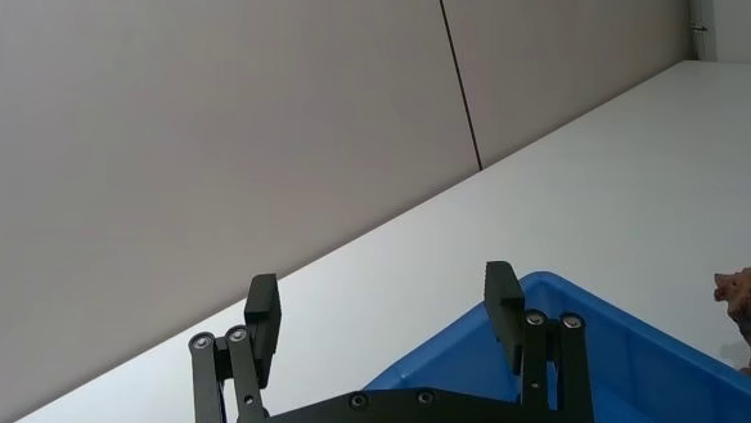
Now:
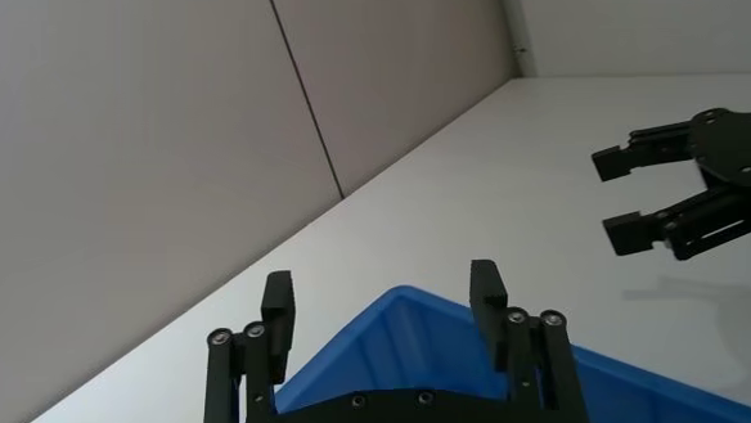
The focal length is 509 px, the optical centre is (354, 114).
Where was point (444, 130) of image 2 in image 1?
[597, 110]
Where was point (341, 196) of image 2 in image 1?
[479, 167]
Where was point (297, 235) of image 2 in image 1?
[433, 200]
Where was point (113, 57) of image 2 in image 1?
[282, 15]
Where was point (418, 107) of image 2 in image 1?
[571, 83]
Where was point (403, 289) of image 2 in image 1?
[545, 275]
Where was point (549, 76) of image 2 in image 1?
[733, 61]
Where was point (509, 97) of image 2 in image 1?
[679, 81]
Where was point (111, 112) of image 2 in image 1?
[276, 66]
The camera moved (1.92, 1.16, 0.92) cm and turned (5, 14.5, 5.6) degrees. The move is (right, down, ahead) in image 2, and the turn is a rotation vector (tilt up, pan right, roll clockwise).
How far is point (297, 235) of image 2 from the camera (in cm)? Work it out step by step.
Same point in image 1: (433, 200)
Lens distortion: small
With the camera's turn undone = (433, 200) rotated by (-5, -14.5, -5.6) degrees = (314, 244)
Parallax in x = 314 - 297 = 17 px
Pixels from centre = 314 - 354 = -40 px
Depth = (focal length * move right - pixels from centre * move ahead) / parallax = (509 * 1.92 - (-40) * 0.92) / 17 = (977.28 - (-36.8)) / 17 = 1014.08 / 17 = 59.7 cm
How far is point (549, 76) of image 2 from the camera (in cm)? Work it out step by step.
Same point in image 1: (733, 61)
Lens distortion: small
With the camera's turn undone = (733, 61) rotated by (-5, -14.5, -5.6) degrees = (556, 84)
Parallax in y = 84 - 76 = 8 px, too small to triangulate
Depth ≈ 82.1 cm
